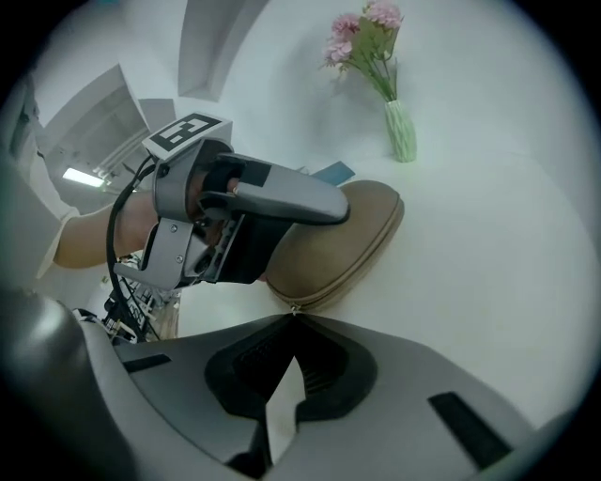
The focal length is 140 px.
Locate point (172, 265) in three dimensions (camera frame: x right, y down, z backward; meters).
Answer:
(-0.107, 0.020, -0.096)

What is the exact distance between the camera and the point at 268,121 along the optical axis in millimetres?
456

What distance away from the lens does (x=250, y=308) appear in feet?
0.640

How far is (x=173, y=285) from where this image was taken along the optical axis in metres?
0.095

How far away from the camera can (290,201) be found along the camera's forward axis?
102 millimetres

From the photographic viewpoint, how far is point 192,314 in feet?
0.858

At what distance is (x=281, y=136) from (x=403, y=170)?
1.538 feet

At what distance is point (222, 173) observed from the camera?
10.5cm

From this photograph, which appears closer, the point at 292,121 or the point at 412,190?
the point at 412,190

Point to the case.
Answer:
[351, 240]

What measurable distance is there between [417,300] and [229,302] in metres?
0.265

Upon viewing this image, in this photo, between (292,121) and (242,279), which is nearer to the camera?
(242,279)

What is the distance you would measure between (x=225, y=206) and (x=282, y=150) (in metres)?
0.561

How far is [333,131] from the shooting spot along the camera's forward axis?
35.2 cm

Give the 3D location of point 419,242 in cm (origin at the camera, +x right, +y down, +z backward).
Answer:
(12.5, 0.1, -12.3)

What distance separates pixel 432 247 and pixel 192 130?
0.875 feet

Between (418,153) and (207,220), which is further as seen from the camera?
(418,153)

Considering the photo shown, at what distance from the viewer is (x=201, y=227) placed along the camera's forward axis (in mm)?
114
